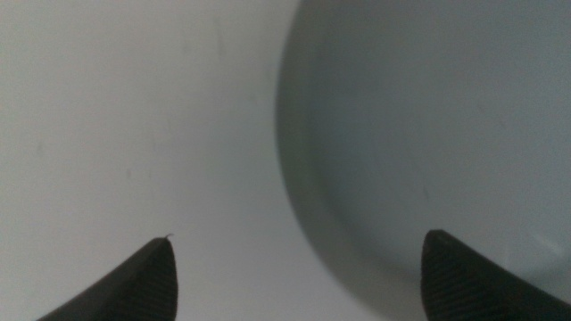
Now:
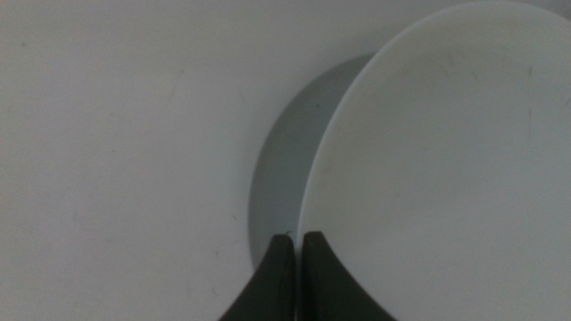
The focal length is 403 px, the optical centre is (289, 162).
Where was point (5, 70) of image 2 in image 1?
out of view
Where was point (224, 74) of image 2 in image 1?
out of view
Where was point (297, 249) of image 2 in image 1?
on the gripper
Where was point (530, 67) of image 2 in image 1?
out of view
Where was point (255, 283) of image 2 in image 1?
on the gripper
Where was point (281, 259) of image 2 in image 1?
on the gripper
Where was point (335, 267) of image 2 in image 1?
on the gripper
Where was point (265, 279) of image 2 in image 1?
on the gripper
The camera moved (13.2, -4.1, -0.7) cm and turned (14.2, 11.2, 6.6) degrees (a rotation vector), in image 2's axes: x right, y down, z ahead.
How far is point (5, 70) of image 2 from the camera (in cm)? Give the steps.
Same point in image 1: out of view, so can't triangulate
Estimated depth ≈ 19.2 cm
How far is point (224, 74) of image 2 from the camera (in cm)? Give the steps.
Same point in image 1: out of view, so can't triangulate
Estimated depth ≈ 21.6 cm
